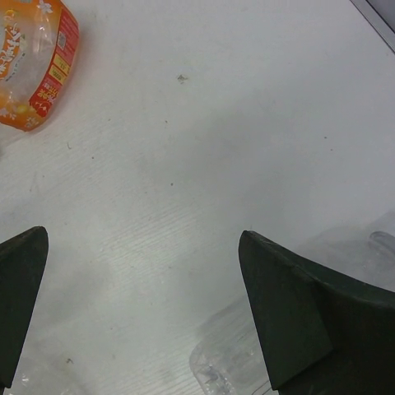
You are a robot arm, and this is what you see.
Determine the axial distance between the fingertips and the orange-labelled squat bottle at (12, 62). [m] 0.242 metres.
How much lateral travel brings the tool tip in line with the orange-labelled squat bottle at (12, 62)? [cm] Left: 14.1 centimetres.
